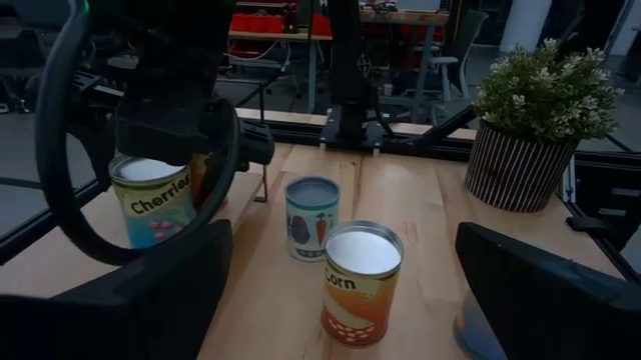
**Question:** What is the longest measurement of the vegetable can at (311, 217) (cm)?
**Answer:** Around 10.3 centimeters

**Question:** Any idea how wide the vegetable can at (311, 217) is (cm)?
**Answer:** Around 5.9 centimeters

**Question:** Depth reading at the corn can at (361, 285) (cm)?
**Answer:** Around 26.5 centimeters

